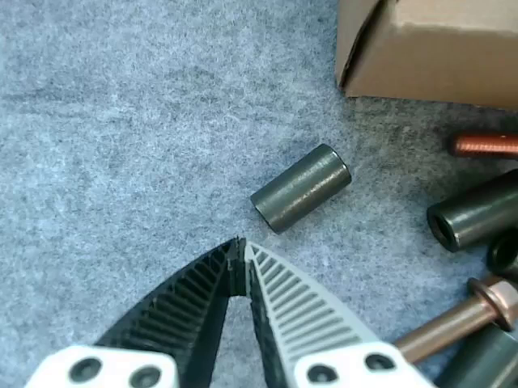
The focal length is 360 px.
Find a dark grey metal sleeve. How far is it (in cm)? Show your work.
Location: (301, 198)
Endpoints: (263, 217), (341, 159)
Apparent size = sqrt((341 - 263)**2 + (217 - 159)**2) = 97 px
Real size ~ 3.3 cm
Depth = focal length * real size / apparent size = 360 * 3.3 / 97 = 12.2 cm
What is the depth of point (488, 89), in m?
0.11
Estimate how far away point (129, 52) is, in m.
0.15
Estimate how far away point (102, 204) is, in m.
0.14
